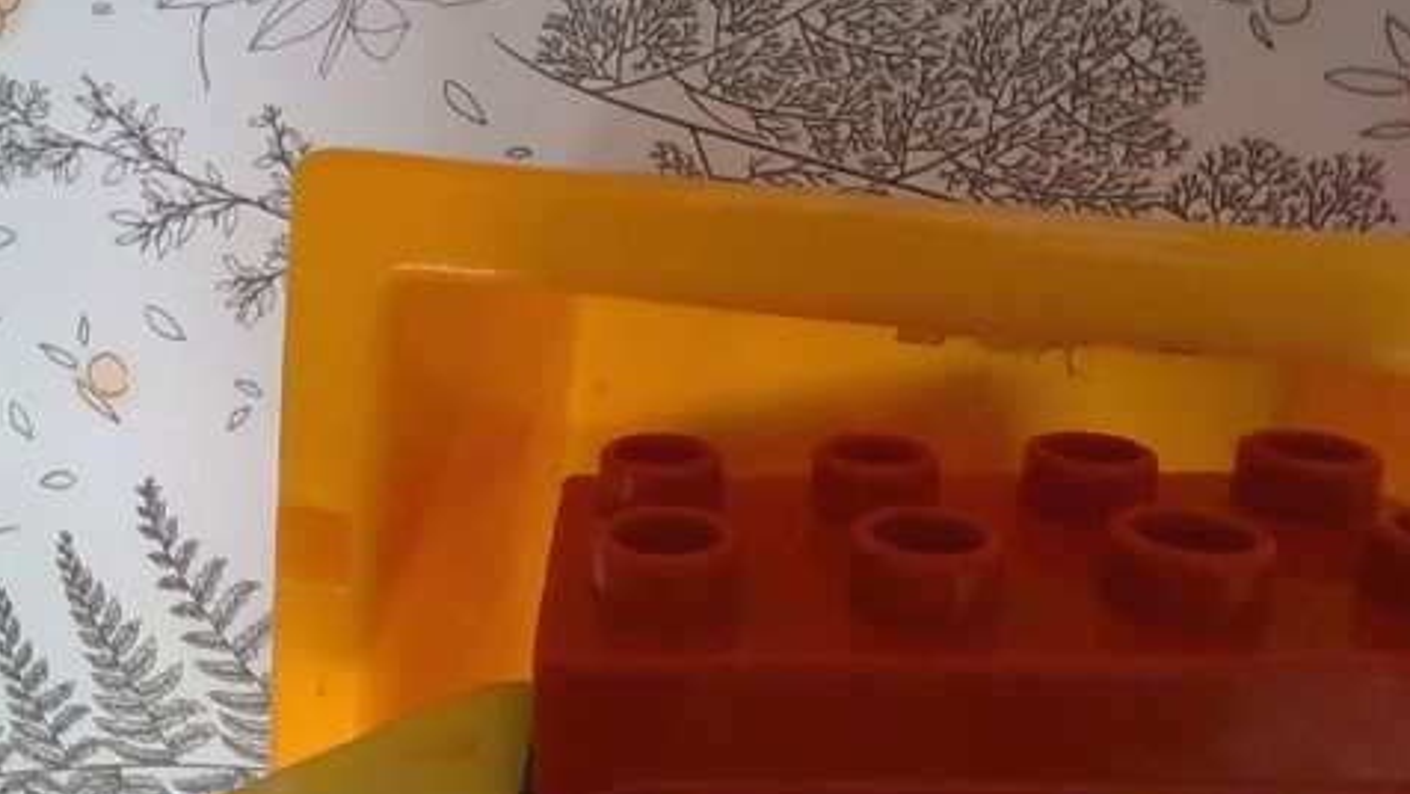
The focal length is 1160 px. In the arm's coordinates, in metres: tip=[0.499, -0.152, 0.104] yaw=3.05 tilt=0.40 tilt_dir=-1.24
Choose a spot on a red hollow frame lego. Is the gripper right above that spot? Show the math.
Red hollow frame lego: pixel (1011, 614)
Where the gripper would land: (598, 741)
Gap right in the picture ≈ 0.029 m
Gap up in the picture ≈ 0.018 m
Picture right, in the arm's axes = (cos(yaw), sin(yaw)) = (cos(3.05), sin(3.05)) = (-0.996, 0.091)
Picture up, in the arm's axes = (-sin(yaw), cos(yaw)) = (-0.091, -0.996)
Move = gap right × picture right + gap up × picture up = 0.029 × (-0.996, 0.091) + 0.018 × (-0.091, -0.996) = (-0.031, -0.015) m
Target = tip + move = (0.499, -0.152) + (-0.031, -0.015) = (0.468, -0.167) m
Length of the move = √((-0.031)² + (-0.015)²) = 0.034 m
Lined up (within 0.02 m)? 0.034 ≥ 0.02, so no
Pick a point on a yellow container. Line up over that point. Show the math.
Yellow container: pixel (804, 244)
Where the gripper would land: (598, 741)
Gap right in the picture ≈ 0.016 m
Gap up in the picture ≈ 0.040 m
Picture right, in the arm's axes = (cos(yaw), sin(yaw)) = (cos(3.05), sin(3.05)) = (-0.996, 0.091)
Picture up, in the arm's axes = (-sin(yaw), cos(yaw)) = (-0.091, -0.996)
Move = gap right × picture right + gap up × picture up = 0.016 × (-0.996, 0.091) + 0.040 × (-0.091, -0.996) = (-0.020, -0.038) m
Target = tip + move = (0.499, -0.152) + (-0.020, -0.038) = (0.479, -0.190) m
Length of the move = √((-0.020)² + (-0.038)²) = 0.043 m
Already lined up (within 0.02 m)? 0.043 ≥ 0.02, so no
